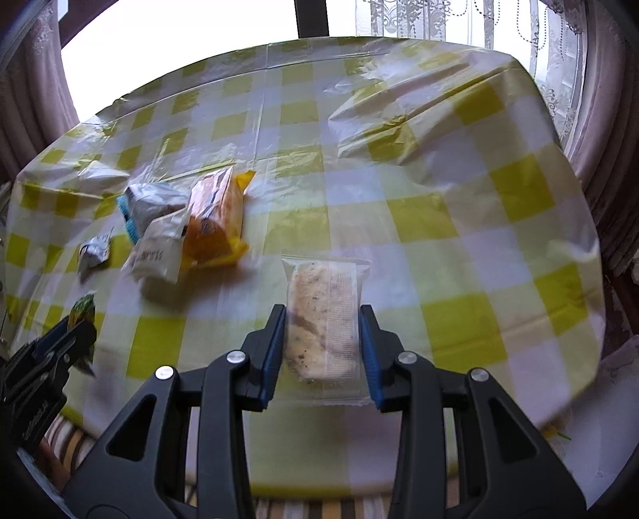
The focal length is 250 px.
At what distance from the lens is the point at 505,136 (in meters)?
0.174

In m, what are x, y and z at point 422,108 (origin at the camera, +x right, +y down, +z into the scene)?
(0.112, -0.159, 0.230)

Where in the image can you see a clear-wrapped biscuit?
[324, 319]

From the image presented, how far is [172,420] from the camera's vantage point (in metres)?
0.049

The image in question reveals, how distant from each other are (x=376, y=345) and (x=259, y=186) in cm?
21.8

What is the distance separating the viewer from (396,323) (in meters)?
0.148

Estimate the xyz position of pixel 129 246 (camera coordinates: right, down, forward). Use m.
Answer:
(-0.226, -0.003, 0.221)

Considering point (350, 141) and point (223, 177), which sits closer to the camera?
point (223, 177)

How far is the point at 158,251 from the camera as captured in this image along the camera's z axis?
15.4 centimetres

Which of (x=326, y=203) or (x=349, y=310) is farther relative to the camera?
(x=326, y=203)

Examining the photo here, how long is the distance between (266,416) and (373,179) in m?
0.227

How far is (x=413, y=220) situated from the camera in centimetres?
20.4

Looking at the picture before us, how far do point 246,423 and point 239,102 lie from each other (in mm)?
428

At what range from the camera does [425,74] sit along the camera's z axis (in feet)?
0.764

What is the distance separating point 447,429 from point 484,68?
1.100 feet

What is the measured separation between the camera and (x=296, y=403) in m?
0.120

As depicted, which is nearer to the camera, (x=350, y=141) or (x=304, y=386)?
(x=304, y=386)

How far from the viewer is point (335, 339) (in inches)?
4.32
